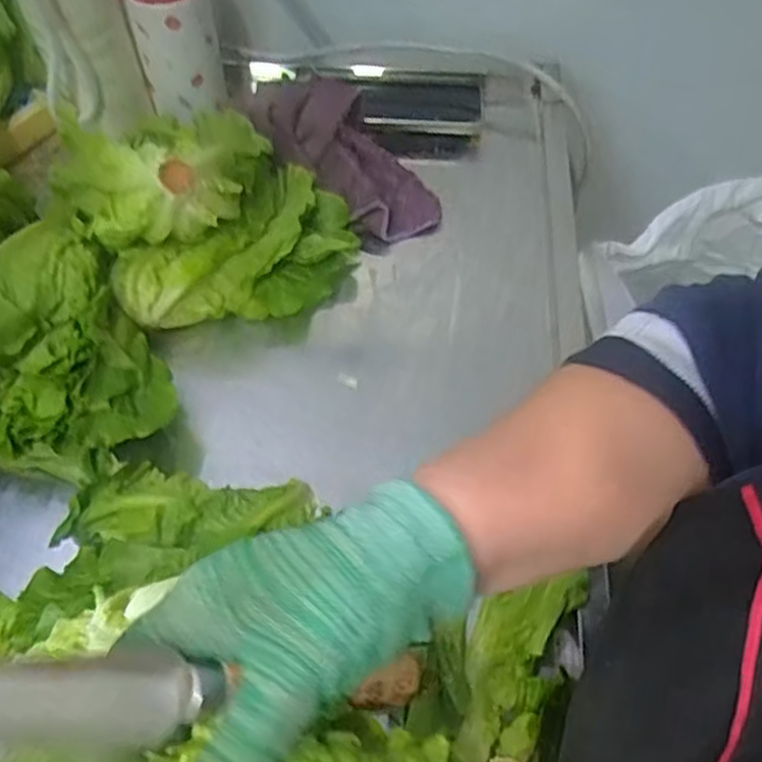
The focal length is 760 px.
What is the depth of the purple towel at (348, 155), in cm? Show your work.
Opposite edges: (284, 81), (410, 238)
Physical size ≈ 16.5 cm
Apparent size = sqrt((410 - 284)^2 + (238 - 81)^2) = 201 px
Distance = focal length * physical size / apparent size = 760 * 16.5 / 201 = 62.4 cm
